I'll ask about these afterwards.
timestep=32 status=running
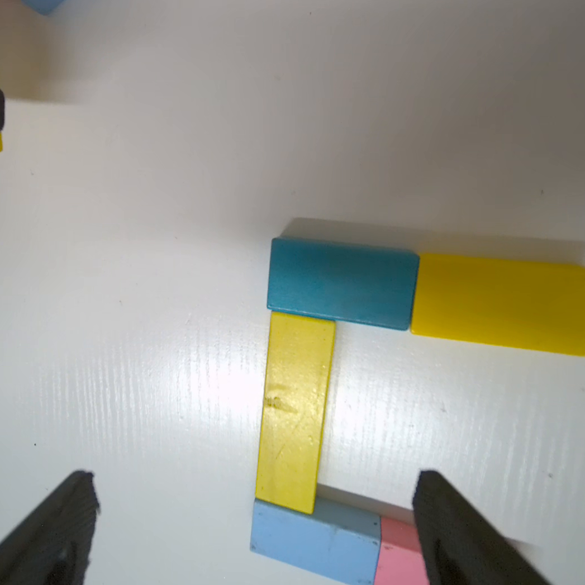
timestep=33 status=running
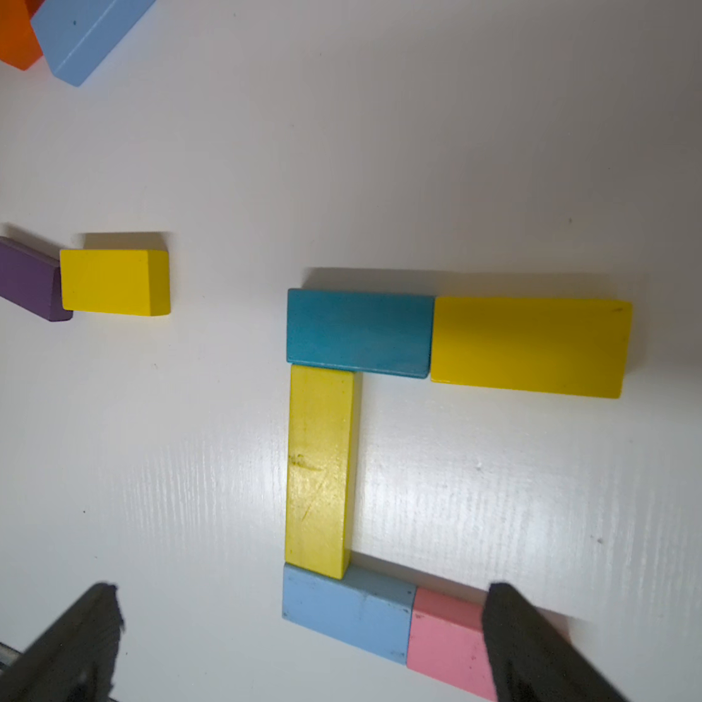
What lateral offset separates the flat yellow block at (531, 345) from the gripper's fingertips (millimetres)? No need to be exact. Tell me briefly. Best guess: 80 mm to the right.
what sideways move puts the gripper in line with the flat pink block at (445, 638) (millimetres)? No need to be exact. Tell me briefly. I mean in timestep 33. Approximately 61 mm to the right.
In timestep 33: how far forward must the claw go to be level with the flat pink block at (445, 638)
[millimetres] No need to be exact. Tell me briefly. 48 mm from the fingertips.
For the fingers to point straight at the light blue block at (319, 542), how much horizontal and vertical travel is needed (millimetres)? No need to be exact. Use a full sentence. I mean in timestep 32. The offset is 33 mm to the right and 92 mm down.
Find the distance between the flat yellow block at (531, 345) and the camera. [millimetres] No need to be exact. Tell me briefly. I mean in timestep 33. About 146 mm.
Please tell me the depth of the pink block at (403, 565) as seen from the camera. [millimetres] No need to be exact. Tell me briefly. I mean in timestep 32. I'd say 167 mm.
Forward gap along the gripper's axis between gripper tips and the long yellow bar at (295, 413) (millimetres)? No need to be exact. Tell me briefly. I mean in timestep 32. The long yellow bar at (295, 413): 67 mm.
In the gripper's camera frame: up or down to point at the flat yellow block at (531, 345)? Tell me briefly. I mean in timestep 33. Up from the camera's view.
